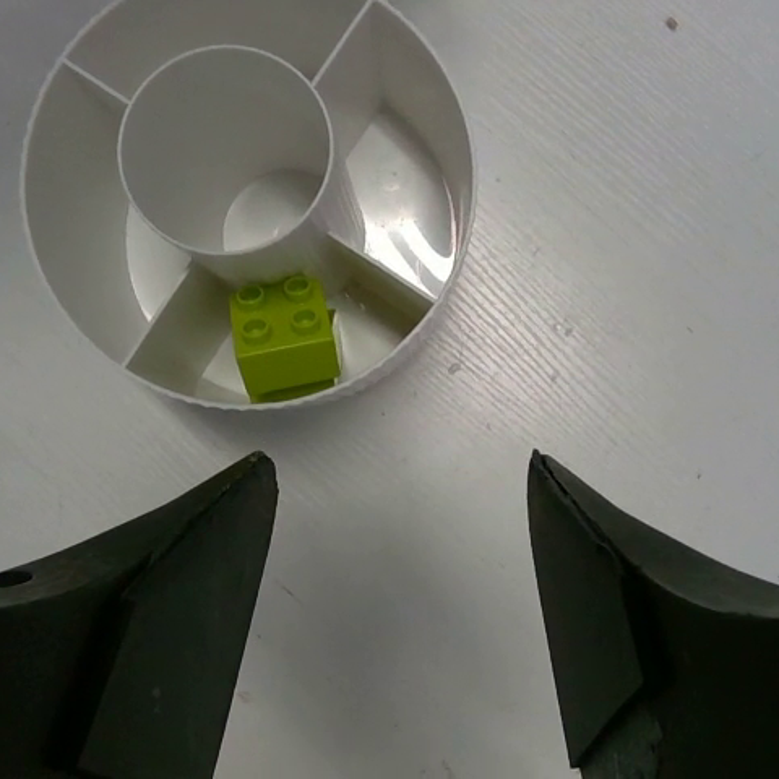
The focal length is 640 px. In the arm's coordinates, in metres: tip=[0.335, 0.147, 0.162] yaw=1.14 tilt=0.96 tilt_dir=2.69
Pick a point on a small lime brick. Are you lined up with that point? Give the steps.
Small lime brick: pixel (288, 356)
Where the gripper would land if lowered vertically: (407, 458)
Offset right in the image ~ -0.037 m
Offset up in the image ~ 0.033 m
Image right, in the arm's axes = (cos(yaw), sin(yaw)) = (cos(1.14), sin(1.14)) = (0.418, 0.909)
Image up, in the arm's axes = (-sin(yaw), cos(yaw)) = (-0.909, 0.418)
Move = offset right * image right + offset up * image up = -0.037 * (0.418, 0.909) + 0.033 * (-0.909, 0.418) = (-0.045, -0.020) m
New position = tip + move = (0.335, 0.147) + (-0.045, -0.020) = (0.290, 0.127) m
Distance to move = sqrt((-0.045)**2 + (-0.020)**2) = 0.049 m
Lined up (within 0.02 m)? 0.049 >= 0.02, so no
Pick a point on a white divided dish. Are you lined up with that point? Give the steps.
White divided dish: pixel (223, 145)
Where the gripper would land if lowered vertically: (407, 458)
Offset right in the image ~ -0.066 m
Offset up in the image ~ 0.113 m
Image right, in the arm's axes = (cos(yaw), sin(yaw)) = (cos(1.14), sin(1.14)) = (0.418, 0.909)
Image up, in the arm's axes = (-sin(yaw), cos(yaw)) = (-0.909, 0.418)
Move = offset right * image right + offset up * image up = -0.066 * (0.418, 0.909) + 0.113 * (-0.909, 0.418) = (-0.130, -0.013) m
New position = tip + move = (0.335, 0.147) + (-0.130, -0.013) = (0.205, 0.134) m
Distance to move = sqrt((-0.130)**2 + (-0.013)**2) = 0.131 m
Lined up (within 0.02 m)? 0.131 >= 0.02, so no
